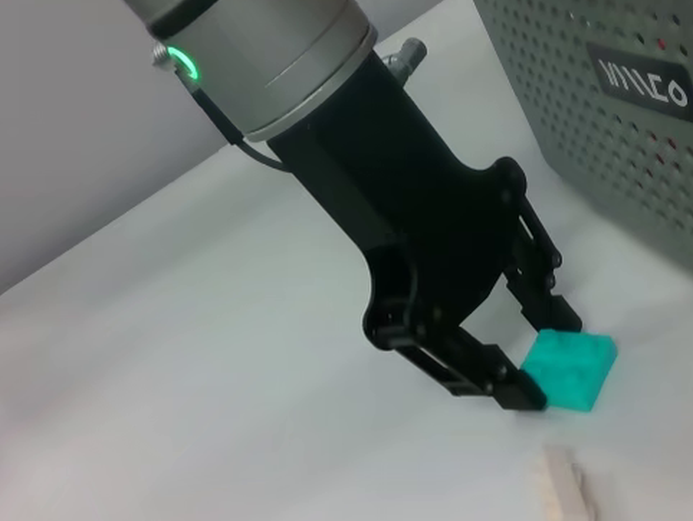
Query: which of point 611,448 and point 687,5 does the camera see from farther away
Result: Looks like point 611,448.
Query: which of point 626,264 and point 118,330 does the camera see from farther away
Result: Looks like point 118,330.
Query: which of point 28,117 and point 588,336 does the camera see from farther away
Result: Looks like point 28,117.
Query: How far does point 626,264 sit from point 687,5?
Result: Somewhere around 16.1 cm.
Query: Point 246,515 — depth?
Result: Looks like 37.9 cm.
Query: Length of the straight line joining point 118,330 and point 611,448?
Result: Around 34.6 cm, point to point.
